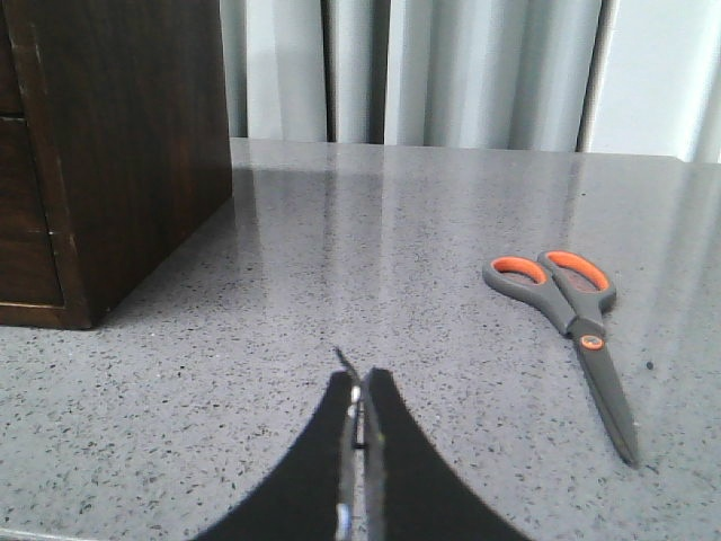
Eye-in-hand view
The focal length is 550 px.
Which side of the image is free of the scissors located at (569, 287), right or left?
Left
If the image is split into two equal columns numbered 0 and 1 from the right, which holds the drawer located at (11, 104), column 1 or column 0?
Column 1
